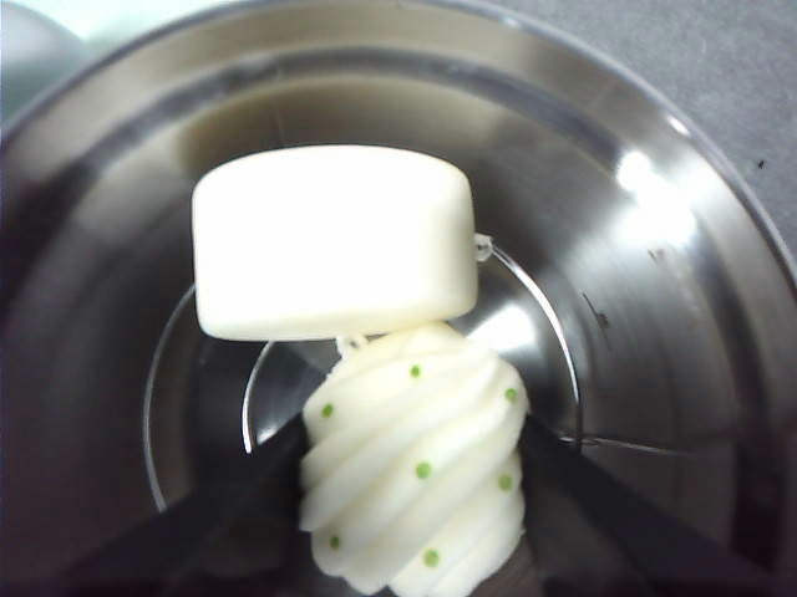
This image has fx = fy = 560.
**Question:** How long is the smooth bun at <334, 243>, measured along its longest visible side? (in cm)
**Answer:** The actual length of the smooth bun at <334, 243> is close to 5.5 centimeters.

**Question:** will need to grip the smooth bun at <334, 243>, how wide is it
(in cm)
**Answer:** The physical width of the smooth bun at <334, 243> comes out to 3.6 centimeters.

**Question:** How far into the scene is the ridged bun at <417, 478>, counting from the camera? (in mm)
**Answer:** From the lens, the ridged bun at <417, 478> is about 97 millimeters away.

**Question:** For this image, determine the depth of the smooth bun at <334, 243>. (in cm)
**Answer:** The range from the camera to the smooth bun at <334, 243> is 10.2 centimeters.

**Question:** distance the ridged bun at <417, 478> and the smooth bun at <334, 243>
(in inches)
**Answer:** Straight-line distance, the ridged bun at <417, 478> to the smooth bun at <334, 243>: 1.7 inches.

